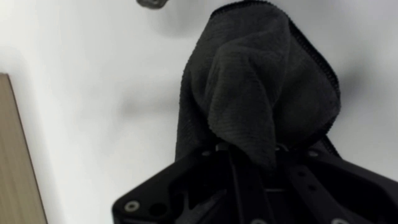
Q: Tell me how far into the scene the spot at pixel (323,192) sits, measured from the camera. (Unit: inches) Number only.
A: 3.4
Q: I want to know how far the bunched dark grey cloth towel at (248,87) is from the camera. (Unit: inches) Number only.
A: 4.5
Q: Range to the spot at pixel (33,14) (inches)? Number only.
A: 6.9
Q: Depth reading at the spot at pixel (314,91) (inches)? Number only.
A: 5.3
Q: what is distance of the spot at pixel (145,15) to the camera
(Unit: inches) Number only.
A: 6.7
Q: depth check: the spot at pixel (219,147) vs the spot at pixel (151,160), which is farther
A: spot at pixel (151,160)
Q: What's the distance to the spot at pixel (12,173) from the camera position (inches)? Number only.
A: 6.6
